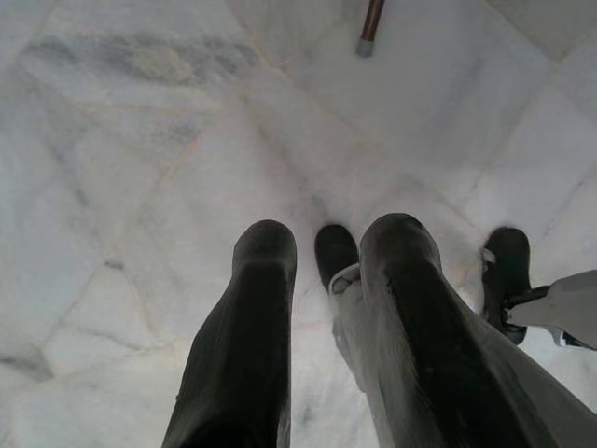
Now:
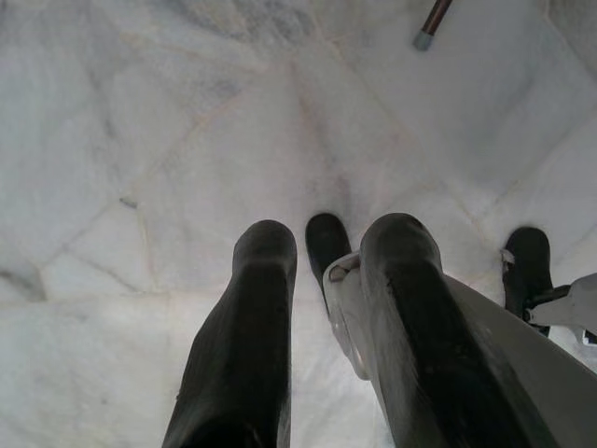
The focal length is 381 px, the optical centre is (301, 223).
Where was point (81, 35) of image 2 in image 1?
[35, 112]
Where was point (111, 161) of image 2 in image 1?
[89, 227]
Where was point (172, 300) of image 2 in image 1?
[176, 350]
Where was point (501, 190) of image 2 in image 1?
[474, 175]
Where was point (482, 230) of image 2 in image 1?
[465, 217]
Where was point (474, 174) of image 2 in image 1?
[444, 164]
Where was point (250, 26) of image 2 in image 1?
[195, 69]
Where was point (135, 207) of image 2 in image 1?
[122, 267]
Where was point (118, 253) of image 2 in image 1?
[114, 316]
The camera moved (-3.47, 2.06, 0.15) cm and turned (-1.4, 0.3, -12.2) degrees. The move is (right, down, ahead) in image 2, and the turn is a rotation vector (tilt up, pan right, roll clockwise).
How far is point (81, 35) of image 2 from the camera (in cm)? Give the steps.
Same point in image 1: (35, 112)
Lens distortion: small
With the camera's turn undone = (35, 112) rotated by (1.4, -0.3, 12.2) degrees = (60, 47)
Shift in x = 60 - 81 = -21 px
Pixels from centre = 60 - 301 = -241 px
Depth = (focal length · move right - pixels from centre · move ahead) / shift = (381 · (-3.47) - (-241) · 0.15) / (-21) = (-1322.07 - (-36.15)) / (-21) = -1285.92 / (-21) = 61.2 cm
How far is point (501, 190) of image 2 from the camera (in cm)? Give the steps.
Same point in image 1: (474, 175)
Lens distortion: small
With the camera's turn undone = (474, 175) rotated by (1.4, -0.3, 12.2) degrees = (479, 203)
Shift in x = 479 - 501 = -22 px
Pixels from centre = 479 - 301 = 178 px
Depth = (focal length · move right - pixels from centre · move ahead) / shift = (381 · (-3.47) - 178 · 0.15) / (-22) = (-1322.07 - 26.7) / (-22) = -1348.77 / (-22) = 61.3 cm
